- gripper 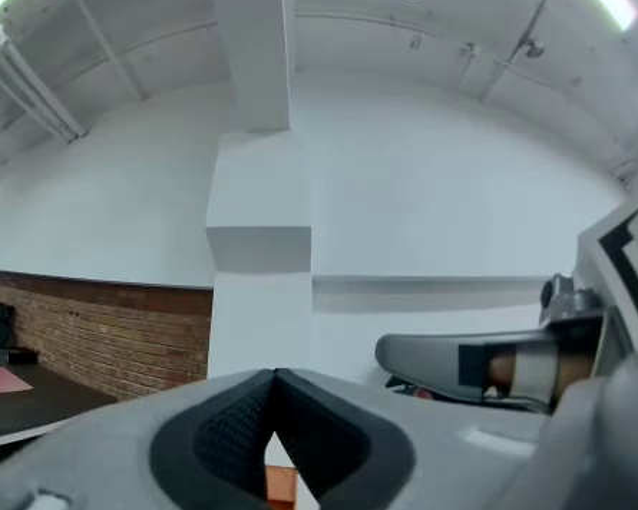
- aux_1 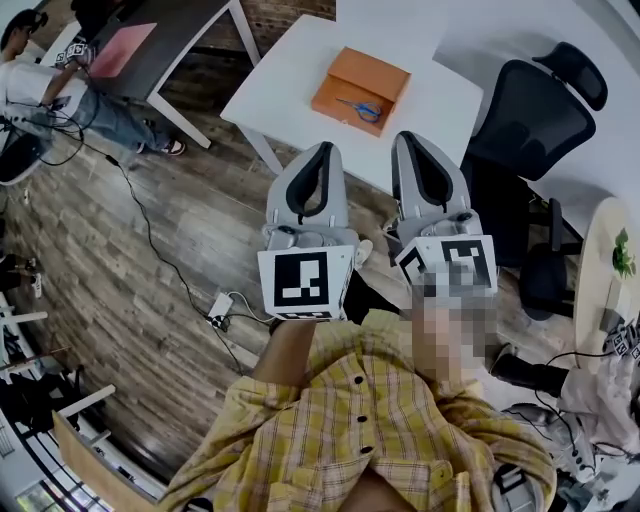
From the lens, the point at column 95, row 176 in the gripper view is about 1004 mm away.
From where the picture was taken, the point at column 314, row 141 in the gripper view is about 1133 mm away.
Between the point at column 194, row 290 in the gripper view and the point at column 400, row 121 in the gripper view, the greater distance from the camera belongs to the point at column 400, row 121 in the gripper view.
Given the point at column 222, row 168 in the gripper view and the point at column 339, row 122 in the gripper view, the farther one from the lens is the point at column 339, row 122 in the gripper view.
